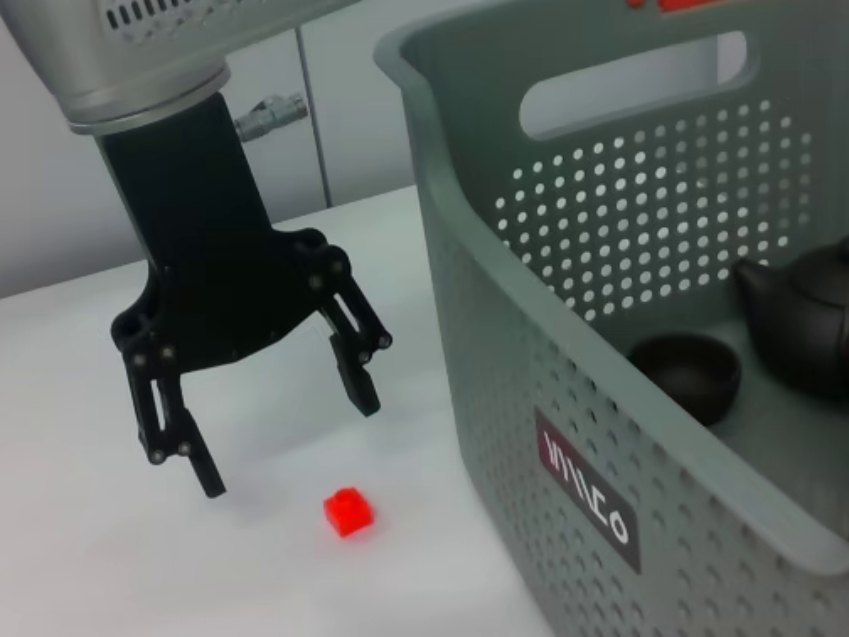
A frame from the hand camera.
How far off is the small dark teacup seen at x=683, y=369 from the bin seen at x=622, y=332?
About 0.037 meters
What does the cube measure across?
About 0.019 meters
Please compute the straight-line distance between the black teapot seen at x=822, y=292 and the cube seen at x=349, y=513.
About 0.225 meters
